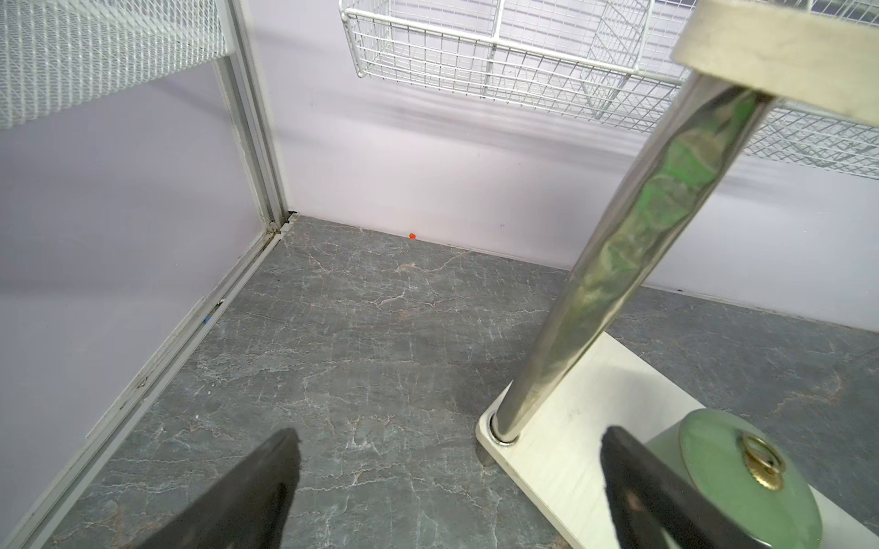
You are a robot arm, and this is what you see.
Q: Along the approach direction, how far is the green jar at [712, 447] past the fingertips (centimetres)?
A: 6.9
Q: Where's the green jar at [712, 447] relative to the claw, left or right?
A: right
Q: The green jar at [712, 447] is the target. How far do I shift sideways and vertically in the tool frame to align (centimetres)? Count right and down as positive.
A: 17.8, 10.1
